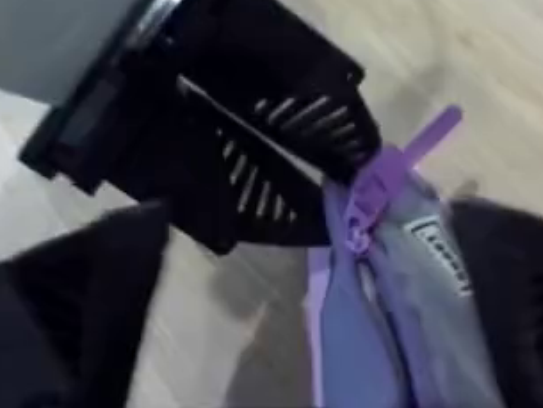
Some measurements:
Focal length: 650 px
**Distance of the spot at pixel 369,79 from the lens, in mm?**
~359 millimeters.

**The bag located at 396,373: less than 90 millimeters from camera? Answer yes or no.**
No.

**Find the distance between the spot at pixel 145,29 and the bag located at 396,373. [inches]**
~5.6 inches.

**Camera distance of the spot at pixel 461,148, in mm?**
~336 millimeters.

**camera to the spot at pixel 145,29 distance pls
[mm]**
~204 millimeters.

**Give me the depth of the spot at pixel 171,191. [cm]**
~23.1 centimeters.

